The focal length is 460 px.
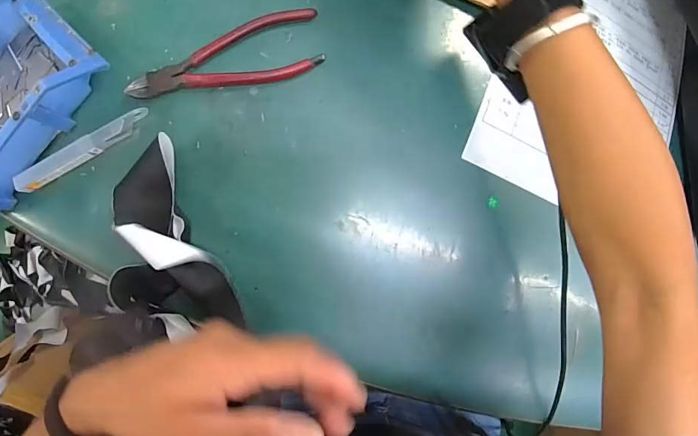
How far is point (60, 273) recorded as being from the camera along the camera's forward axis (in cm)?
81.3

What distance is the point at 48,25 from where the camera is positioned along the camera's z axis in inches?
10.97

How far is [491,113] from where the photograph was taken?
0.357m

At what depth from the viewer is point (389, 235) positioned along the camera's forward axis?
0.352m

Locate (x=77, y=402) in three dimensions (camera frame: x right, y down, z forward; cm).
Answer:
(-13.6, 10.3, 19.7)

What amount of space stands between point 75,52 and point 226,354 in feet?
0.813

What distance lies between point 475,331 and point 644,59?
30.9 cm

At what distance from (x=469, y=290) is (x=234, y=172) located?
0.679ft

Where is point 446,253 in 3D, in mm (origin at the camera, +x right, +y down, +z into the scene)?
(76, 29, 361)

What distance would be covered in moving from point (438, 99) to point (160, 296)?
260 millimetres

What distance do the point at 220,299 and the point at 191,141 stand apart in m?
0.121

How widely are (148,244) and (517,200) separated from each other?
28.9 cm

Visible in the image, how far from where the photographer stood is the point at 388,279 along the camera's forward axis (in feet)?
1.161

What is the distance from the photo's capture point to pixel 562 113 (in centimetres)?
23.0

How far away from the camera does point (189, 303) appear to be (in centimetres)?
33.1

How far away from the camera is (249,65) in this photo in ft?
1.091

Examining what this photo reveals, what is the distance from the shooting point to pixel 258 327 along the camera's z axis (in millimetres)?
345

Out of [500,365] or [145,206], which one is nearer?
[145,206]

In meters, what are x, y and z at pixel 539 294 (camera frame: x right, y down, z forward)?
(0.163, 0.071, 0.375)
